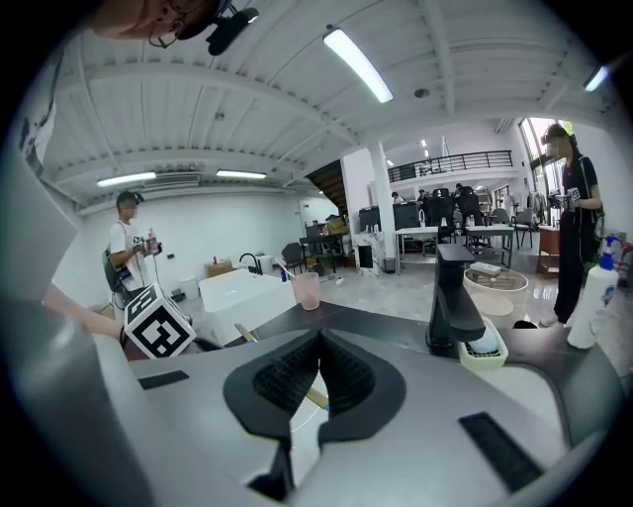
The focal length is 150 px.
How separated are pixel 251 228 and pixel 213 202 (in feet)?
4.771

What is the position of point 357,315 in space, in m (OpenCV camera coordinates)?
(0.111, 0.176, 0.409)

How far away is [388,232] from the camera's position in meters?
2.985

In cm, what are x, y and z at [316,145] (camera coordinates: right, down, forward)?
(-8.1, -262.4, 310.8)

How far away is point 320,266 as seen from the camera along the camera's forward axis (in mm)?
3630

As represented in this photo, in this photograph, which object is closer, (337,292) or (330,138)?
(337,292)

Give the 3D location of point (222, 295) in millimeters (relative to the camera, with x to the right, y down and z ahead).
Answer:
(-995, 417, 1345)

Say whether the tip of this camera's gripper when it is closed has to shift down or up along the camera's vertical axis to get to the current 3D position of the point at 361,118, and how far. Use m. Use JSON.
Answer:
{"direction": "up", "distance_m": 2.704}

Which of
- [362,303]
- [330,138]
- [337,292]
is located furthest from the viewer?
[330,138]

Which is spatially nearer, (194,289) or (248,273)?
(248,273)

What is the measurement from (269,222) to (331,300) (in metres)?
3.920

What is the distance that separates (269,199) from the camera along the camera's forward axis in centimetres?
504.5

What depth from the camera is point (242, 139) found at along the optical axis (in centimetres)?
230.8

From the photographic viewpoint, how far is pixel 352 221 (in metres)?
3.769

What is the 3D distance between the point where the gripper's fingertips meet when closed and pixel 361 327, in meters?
0.307

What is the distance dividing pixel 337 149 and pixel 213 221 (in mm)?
3973

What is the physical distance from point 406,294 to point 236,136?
4.024 metres

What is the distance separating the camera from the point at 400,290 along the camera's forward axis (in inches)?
86.34

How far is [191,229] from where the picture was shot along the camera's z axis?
11.126 feet

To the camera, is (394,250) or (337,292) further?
(394,250)

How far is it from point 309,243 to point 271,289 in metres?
2.925

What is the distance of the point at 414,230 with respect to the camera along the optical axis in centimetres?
260.1

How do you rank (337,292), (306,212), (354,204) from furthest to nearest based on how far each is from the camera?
(306,212)
(354,204)
(337,292)

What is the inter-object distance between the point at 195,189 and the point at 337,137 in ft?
12.482

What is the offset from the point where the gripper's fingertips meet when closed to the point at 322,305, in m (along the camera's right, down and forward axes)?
(0.019, 0.118, 0.382)

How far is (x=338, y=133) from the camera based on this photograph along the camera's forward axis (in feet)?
7.970

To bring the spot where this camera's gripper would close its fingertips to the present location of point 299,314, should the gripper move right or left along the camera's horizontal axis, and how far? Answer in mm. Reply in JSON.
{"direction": "left", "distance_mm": 58}
